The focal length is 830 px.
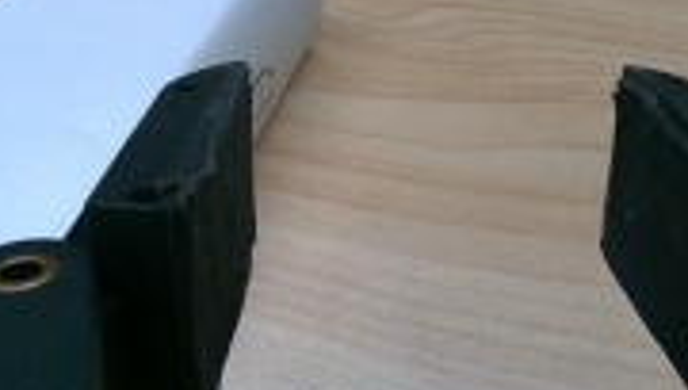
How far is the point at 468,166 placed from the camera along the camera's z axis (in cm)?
19.4

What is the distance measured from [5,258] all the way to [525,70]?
0.543ft

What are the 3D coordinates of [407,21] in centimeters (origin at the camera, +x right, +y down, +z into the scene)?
(1.8, -4.9, 22.8)

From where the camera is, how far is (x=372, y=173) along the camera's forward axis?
19.2 cm

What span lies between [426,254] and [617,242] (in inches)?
3.06

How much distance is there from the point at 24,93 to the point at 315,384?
76 mm

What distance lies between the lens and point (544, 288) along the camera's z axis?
173 millimetres

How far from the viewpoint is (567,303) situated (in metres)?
0.170

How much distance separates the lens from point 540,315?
168 millimetres

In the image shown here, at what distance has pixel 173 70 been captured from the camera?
6.19 inches

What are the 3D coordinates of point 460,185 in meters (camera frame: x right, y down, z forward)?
(0.027, -0.002, 0.190)

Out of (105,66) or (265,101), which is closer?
(105,66)

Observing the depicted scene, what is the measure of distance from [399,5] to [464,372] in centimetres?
11.3

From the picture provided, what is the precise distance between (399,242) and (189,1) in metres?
0.067

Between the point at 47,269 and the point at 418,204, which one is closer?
the point at 47,269

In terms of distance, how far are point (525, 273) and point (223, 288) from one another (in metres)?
0.102

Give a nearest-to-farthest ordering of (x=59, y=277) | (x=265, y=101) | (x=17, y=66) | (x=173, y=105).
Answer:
(x=59, y=277) → (x=173, y=105) → (x=17, y=66) → (x=265, y=101)

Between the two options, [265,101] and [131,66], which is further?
[265,101]

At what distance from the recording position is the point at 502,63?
0.712ft

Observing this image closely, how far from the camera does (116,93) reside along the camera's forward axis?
153mm

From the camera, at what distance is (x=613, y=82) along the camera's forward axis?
21.3 centimetres

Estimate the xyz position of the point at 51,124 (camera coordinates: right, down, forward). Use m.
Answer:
(-0.052, -0.013, 0.148)

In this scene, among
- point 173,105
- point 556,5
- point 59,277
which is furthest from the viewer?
point 556,5
